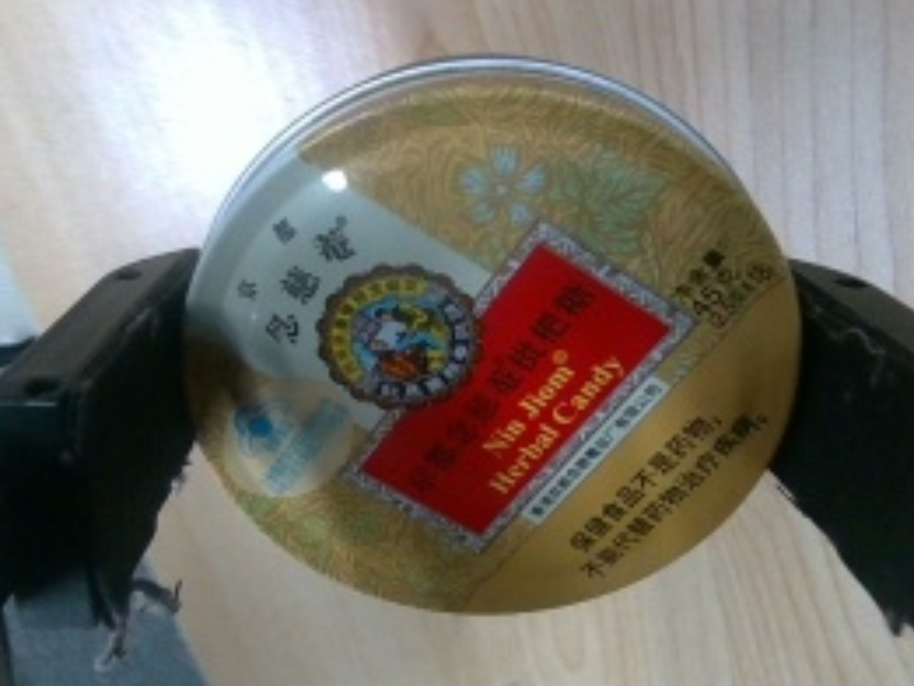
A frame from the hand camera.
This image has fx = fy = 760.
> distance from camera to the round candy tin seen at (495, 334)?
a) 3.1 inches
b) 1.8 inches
a
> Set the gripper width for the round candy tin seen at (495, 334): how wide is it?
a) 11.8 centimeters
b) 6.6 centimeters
b
